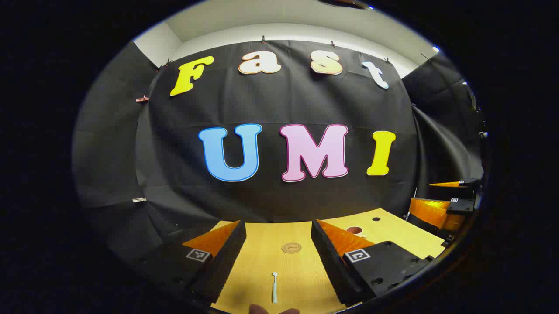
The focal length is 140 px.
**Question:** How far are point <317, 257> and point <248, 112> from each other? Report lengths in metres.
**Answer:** 0.831 m

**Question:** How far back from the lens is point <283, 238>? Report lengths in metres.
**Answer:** 0.618 m

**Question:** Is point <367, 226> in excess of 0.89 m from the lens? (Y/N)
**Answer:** N

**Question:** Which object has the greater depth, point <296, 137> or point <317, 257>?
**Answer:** Point <296, 137>

